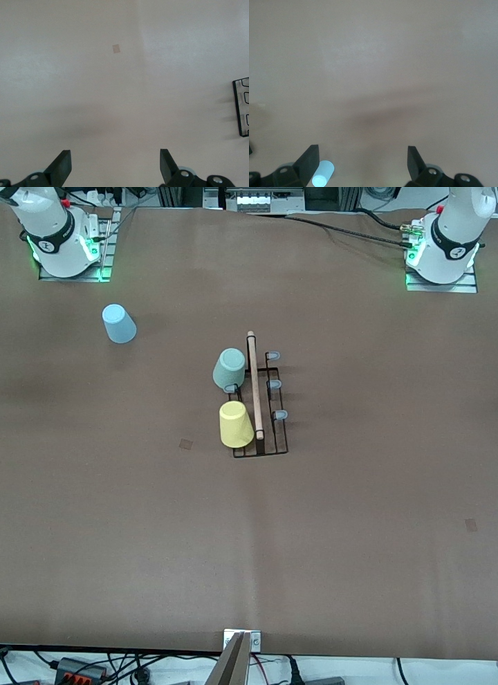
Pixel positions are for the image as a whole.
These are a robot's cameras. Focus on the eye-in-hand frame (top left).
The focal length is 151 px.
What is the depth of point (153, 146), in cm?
59.6
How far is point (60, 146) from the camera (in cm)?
59.7
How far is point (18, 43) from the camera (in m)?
0.546
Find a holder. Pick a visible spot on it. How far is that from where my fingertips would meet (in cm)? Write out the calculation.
Where the fingertips would meet: pixel (116, 152), depth ≈ 16.4 cm
Holder: pixel (241, 107), depth ≈ 57.4 cm
Forward = object depth − fingertip depth = 57.4 − 16.4 = 41.0 cm
Right of the fingertips ≈ 45.5 cm
Down from the fingertips ≈ -1.6 cm
Total distance = √(forward² + right² + down²) = √(41.0² + 45.5² + (-1.6)²) = 61.3 cm
